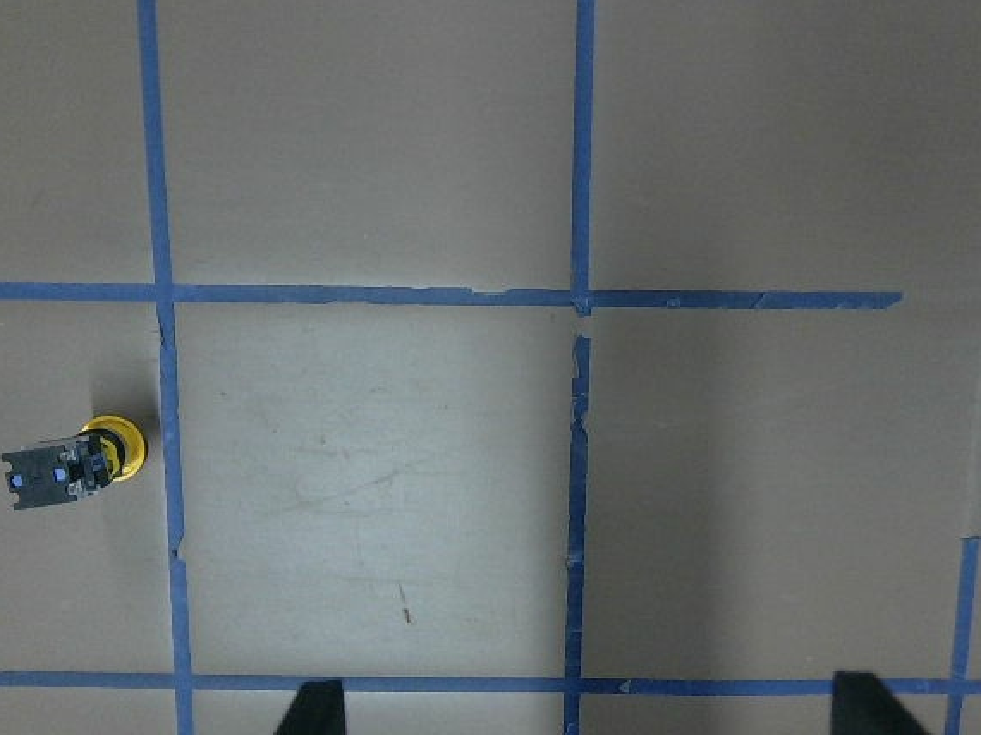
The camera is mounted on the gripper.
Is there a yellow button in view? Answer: yes
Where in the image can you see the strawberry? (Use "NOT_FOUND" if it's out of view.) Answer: NOT_FOUND
